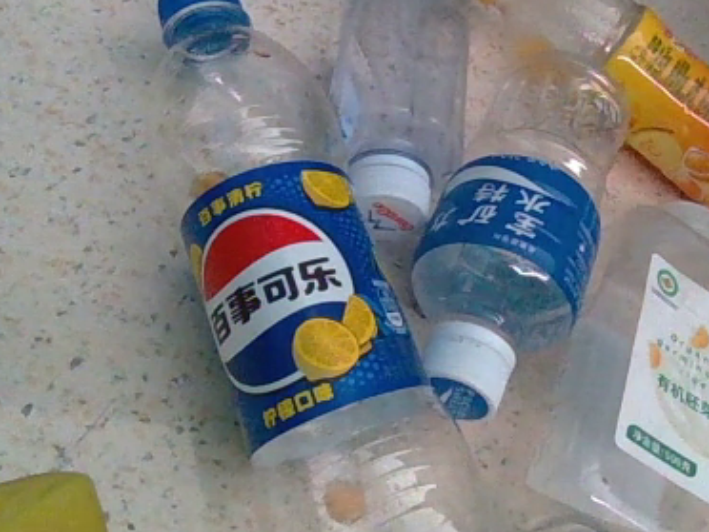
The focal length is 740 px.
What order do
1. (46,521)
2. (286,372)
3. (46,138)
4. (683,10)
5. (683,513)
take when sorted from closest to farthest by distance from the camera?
(46,521), (286,372), (683,513), (46,138), (683,10)

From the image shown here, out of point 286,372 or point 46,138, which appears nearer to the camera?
point 286,372

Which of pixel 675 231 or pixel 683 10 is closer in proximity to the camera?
pixel 675 231

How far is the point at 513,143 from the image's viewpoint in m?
0.271

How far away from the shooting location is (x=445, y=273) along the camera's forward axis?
0.256m

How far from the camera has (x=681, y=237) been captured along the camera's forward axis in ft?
0.936

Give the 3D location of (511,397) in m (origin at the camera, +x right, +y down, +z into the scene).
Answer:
(0.062, 0.051, 0.287)

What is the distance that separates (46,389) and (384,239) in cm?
12.0

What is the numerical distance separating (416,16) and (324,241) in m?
0.135

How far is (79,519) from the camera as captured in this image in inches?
3.77

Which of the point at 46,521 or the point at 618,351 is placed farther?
the point at 618,351

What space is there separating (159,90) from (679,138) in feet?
0.776

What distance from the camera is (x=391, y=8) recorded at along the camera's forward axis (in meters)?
0.305

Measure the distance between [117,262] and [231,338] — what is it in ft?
0.214

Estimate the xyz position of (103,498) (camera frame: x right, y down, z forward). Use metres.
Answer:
(-0.071, 0.066, 0.225)

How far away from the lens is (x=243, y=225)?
22.1 centimetres

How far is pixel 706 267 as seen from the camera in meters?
0.283

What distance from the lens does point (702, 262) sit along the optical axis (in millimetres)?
284

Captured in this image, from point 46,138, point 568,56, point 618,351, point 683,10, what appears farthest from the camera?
point 683,10

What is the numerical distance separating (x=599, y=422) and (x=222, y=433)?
0.121 metres

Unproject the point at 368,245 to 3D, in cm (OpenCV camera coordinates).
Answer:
(0.5, -0.7, 23.1)

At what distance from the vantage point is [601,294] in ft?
0.868

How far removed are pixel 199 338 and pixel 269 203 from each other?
61 mm
